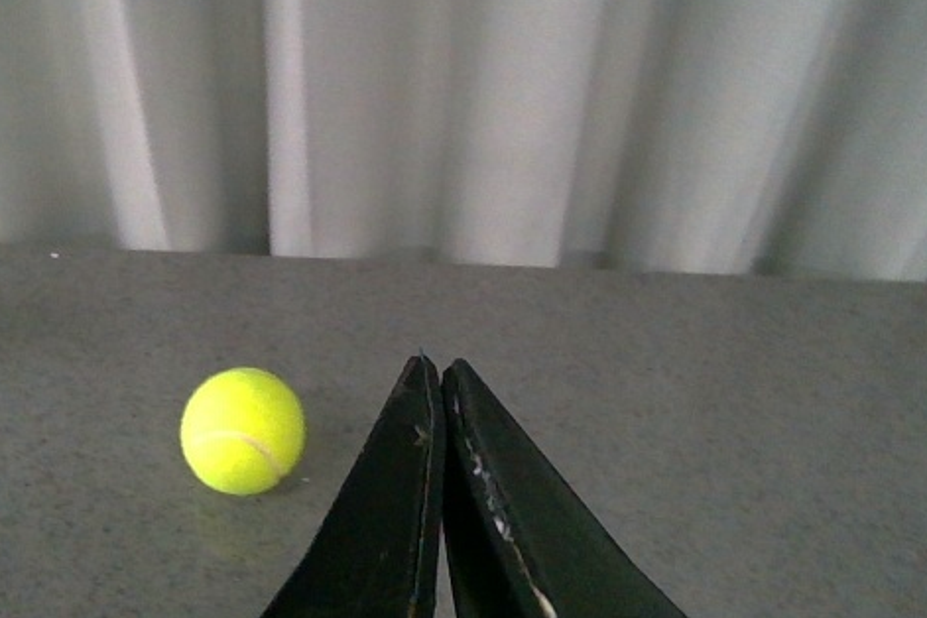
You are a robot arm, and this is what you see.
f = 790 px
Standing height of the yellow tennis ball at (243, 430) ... 6.5cm
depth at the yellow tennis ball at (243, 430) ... 40.3cm
